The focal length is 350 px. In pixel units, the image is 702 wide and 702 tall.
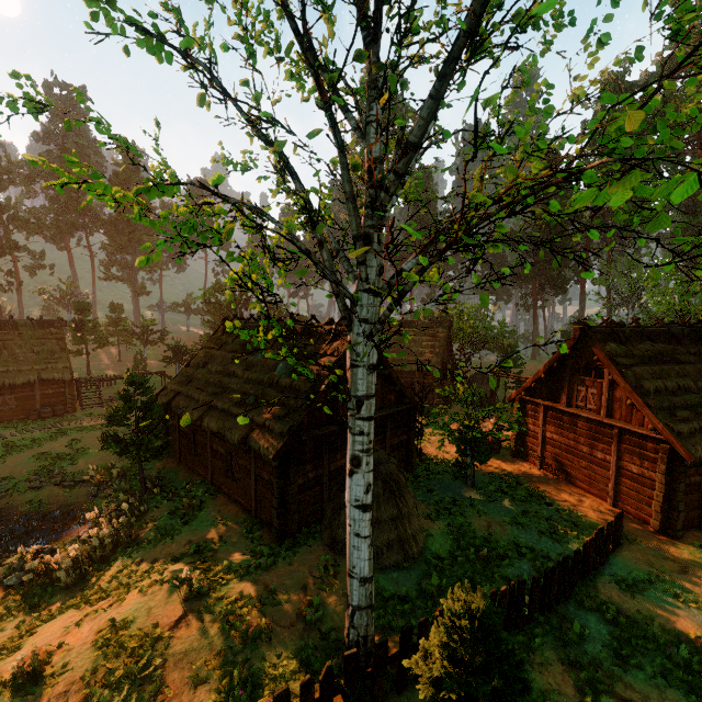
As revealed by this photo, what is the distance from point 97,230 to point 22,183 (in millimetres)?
16260

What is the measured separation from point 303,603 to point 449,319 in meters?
31.1

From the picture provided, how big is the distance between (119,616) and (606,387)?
756 inches

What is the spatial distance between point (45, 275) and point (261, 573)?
97.4 m

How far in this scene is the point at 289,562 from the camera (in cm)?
1073

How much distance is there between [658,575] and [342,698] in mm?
11197

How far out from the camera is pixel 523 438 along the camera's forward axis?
2033cm

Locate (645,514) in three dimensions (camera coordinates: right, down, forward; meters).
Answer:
(11.86, 6.60, 14.13)

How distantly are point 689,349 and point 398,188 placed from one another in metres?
18.8

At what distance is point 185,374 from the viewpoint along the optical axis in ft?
68.0

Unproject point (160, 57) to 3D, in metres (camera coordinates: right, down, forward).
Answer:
(-3.37, -5.19, 6.21)

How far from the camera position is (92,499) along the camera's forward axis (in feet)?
58.4

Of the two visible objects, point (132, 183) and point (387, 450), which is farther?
point (132, 183)

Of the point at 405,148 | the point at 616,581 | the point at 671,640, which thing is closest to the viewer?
the point at 405,148

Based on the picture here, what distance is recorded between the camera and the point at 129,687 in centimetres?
686

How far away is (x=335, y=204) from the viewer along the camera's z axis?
79.1 meters

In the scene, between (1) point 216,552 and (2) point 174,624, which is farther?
(1) point 216,552

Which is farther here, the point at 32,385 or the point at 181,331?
the point at 181,331

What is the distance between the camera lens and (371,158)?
5508 millimetres

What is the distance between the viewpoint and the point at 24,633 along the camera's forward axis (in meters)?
9.50

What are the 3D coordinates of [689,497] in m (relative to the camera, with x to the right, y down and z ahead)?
(13.12, 5.68, 13.61)

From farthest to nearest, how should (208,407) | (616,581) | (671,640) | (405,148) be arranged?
(208,407), (616,581), (671,640), (405,148)

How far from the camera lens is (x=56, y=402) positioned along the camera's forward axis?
2930cm
